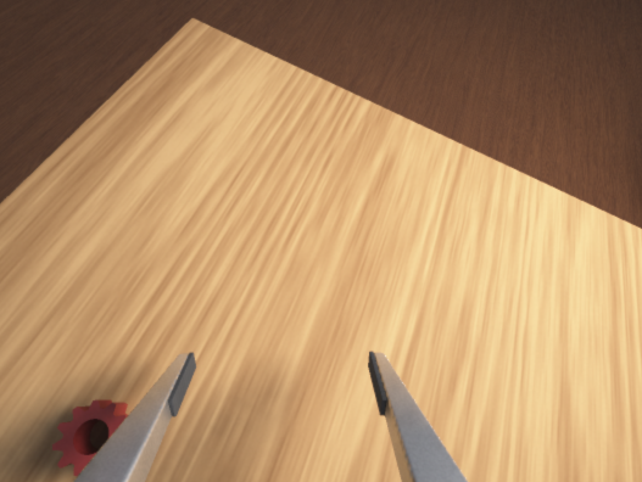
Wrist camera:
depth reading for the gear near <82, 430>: 127 millimeters
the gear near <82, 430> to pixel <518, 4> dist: 2926 millimeters
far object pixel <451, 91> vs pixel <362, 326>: pixel <451, 91>
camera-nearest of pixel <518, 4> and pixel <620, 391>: pixel <620, 391>
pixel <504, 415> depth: 186 millimeters
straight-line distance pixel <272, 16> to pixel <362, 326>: 1810 millimeters
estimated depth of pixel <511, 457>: 177 millimeters
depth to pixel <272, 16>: 1603 millimeters
